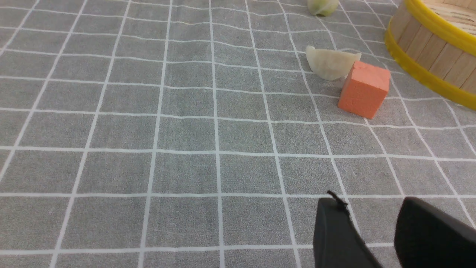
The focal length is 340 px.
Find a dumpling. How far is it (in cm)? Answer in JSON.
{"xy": [329, 63], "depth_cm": 37.1}
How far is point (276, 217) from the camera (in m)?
0.231
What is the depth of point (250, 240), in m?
0.216
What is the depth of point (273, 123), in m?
0.298
